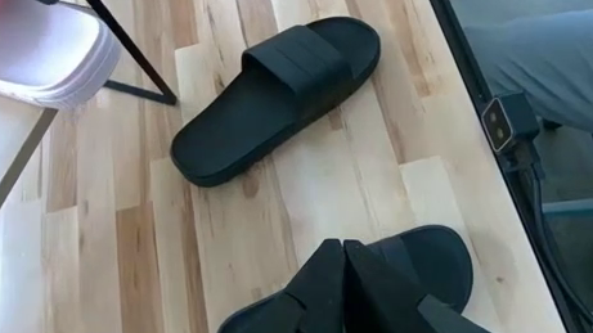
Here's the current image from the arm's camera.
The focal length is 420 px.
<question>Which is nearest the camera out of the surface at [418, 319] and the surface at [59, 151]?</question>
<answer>surface at [418, 319]</answer>
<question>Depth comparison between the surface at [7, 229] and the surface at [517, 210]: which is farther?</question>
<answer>surface at [7, 229]</answer>
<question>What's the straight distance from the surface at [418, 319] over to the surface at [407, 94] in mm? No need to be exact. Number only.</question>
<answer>424</answer>
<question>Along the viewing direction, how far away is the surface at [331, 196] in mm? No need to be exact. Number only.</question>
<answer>431</answer>
